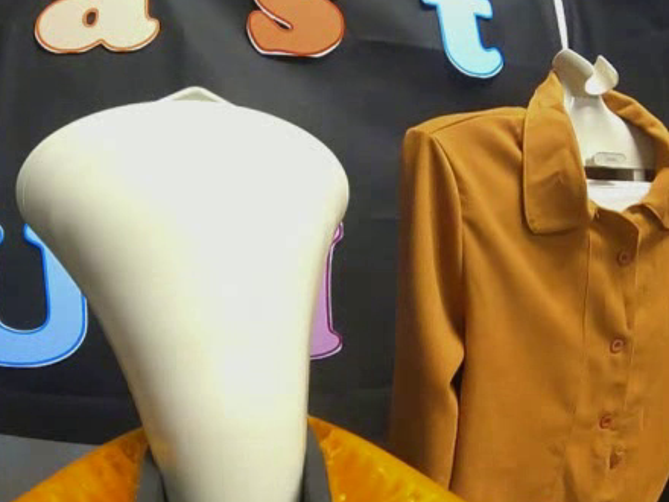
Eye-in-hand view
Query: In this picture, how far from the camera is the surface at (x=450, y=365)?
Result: 39.1 centimetres.
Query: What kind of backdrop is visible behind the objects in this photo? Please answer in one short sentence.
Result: The backdrop is a black surface decorated with colorful letters.
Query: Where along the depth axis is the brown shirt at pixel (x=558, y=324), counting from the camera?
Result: 41.6 centimetres.
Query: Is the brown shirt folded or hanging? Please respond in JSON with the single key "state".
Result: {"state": "hanging"}
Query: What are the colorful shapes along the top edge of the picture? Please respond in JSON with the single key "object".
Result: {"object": "letters"}
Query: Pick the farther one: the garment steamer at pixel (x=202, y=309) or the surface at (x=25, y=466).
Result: The surface at (x=25, y=466).
